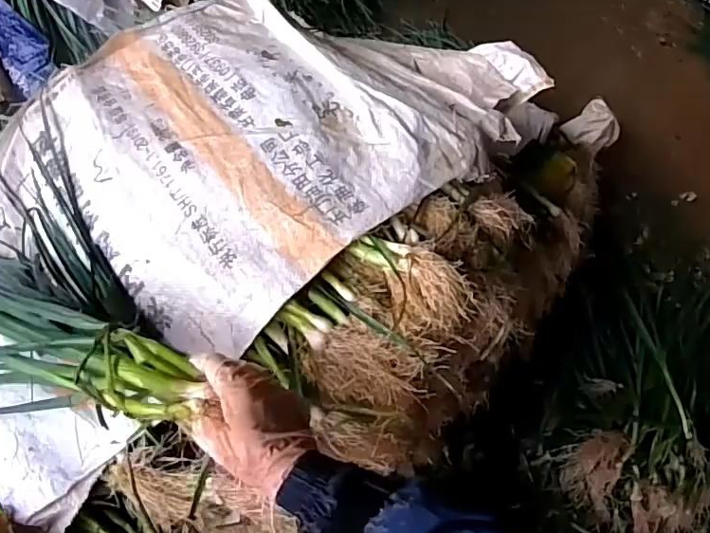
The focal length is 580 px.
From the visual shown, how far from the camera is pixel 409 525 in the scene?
1.135ft

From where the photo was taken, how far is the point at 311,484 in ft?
1.230

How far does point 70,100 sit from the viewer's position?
2.412 ft

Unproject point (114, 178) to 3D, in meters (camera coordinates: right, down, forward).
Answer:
(-0.299, -0.102, 0.671)

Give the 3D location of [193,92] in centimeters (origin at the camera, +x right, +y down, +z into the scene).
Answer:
(-21.6, -22.3, 72.2)

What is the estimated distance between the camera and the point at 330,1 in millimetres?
1646

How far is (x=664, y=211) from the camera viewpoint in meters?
1.666

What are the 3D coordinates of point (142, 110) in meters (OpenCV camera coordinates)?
(-0.284, -0.199, 0.713)

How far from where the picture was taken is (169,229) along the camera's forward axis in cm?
62.8

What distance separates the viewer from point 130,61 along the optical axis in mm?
769

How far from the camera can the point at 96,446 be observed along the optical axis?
0.612m

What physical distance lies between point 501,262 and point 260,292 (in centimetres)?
29.3

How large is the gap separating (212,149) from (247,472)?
410mm

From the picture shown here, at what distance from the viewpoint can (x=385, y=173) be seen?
661mm
